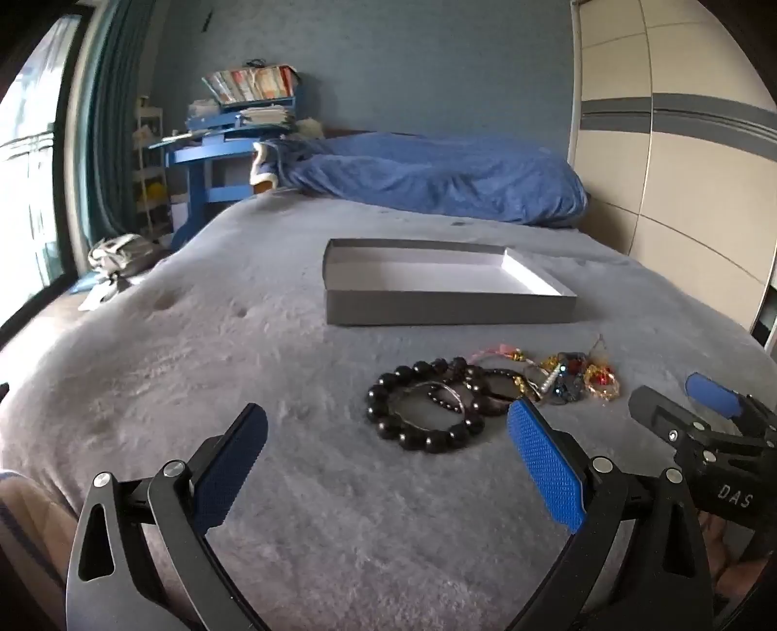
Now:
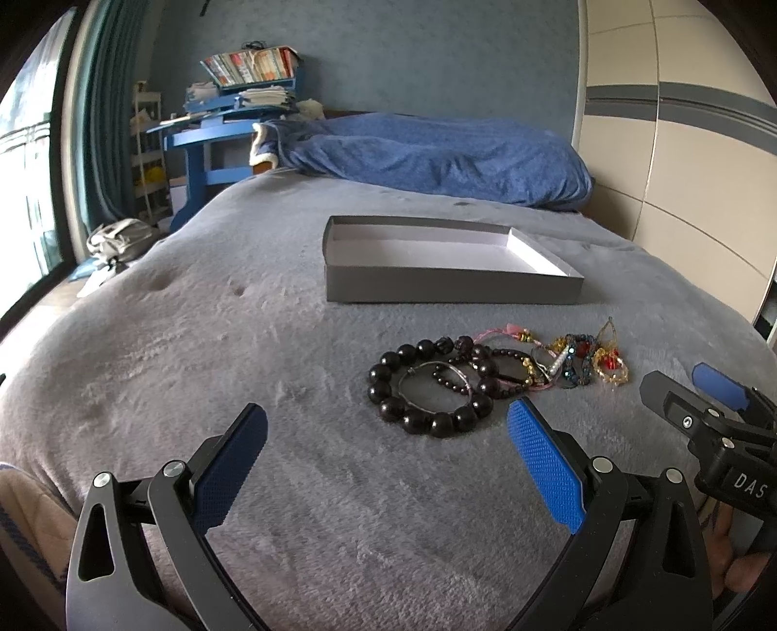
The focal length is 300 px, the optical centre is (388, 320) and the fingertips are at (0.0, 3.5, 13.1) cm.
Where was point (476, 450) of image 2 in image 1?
[468, 464]
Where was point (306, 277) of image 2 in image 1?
[307, 300]
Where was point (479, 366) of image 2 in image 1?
[472, 386]
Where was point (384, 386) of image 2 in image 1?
[381, 405]
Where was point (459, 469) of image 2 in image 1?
[451, 482]
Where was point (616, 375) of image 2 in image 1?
[606, 391]
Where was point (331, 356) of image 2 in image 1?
[331, 377]
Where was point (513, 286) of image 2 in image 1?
[507, 306]
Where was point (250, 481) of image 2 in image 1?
[255, 492]
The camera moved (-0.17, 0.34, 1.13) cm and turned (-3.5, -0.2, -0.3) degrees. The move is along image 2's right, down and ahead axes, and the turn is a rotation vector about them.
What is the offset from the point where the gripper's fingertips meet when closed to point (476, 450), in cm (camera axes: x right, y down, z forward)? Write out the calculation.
In image 1: (468, 464)
Lens distortion: noticeable, but triangulation still works here
Without the rotation = (468, 464) rotated by (3.5, 0.2, 0.3) degrees = (466, 443)
Shift in x = 466 − 476 = -10 px
Pixels from centre = 466 − 388 = 78 px
Depth = (focal length × move right − pixels from centre × move ahead) / shift = (300 × (-0.17) − 78 × 1.13) / (-10) = (-51 − 88.14) / (-10) = -139.14 / (-10) = 13.9 cm
Right of the camera ≈ 4.5 cm
Down from the camera ≈ 6.7 cm
From the fingertips = (right, down, depth) − fingertips = (4.5, 6.7, 13.9) − (0.0, 3.5, 13.1) = (4.5, 3.2, 0.8) cm
Would the fingertips close on that exact spot? no
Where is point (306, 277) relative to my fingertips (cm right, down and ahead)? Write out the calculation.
In image 1: (307, 300)
Lens distortion: small
Without the rotation = (307, 300) rotated by (3.5, 0.2, 0.3) degrees = (308, 281)
Shift in y = 281 − 277 = 4 px, too small to triangulate
Depth ≈ 31.1 cm
Right of the camera ≈ -8.8 cm
Down from the camera ≈ -4.6 cm
From the fingertips = (right, down, depth) − fingertips = (-8.8, -4.6, 31.1) − (0.0, 3.5, 13.1) = (-8.8, -8.1, 18.0) cm
Would the fingertips close on that exact spot? no
